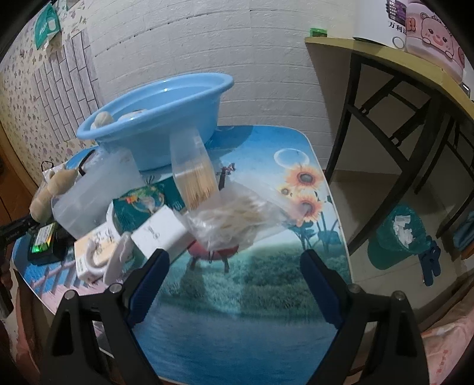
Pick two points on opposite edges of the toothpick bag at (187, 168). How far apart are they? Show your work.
Actual size ~ 3.4 cm
Edges: (172, 174), (210, 159)
Apparent size = sqrt((210 - 172)**2 + (174 - 159)**2) = 41 px
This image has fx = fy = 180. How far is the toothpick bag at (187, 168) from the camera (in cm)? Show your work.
Distance from the camera = focal length * actual size / apparent size = 180 * 3.4 / 41 = 14.9 cm
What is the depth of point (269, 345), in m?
0.10
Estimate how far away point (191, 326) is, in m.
0.11
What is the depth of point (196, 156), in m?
0.15
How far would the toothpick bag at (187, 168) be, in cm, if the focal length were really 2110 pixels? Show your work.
Distance from the camera = focal length * actual size / apparent size = 2110 * 3.4 / 41 = 175.0 cm
